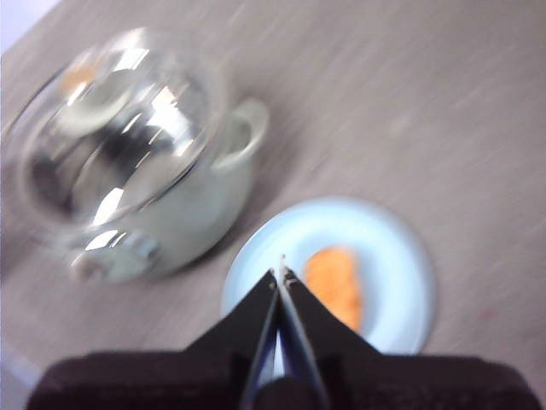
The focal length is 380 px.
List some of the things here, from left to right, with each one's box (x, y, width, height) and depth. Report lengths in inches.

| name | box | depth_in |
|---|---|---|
| silver metal pot | [7, 29, 262, 252] | 20.1 |
| glass pot lid | [8, 29, 217, 207] | 19.0 |
| light blue plate | [222, 197, 213, 157] | 15.4 |
| orange food item | [305, 247, 58, 84] | 14.0 |

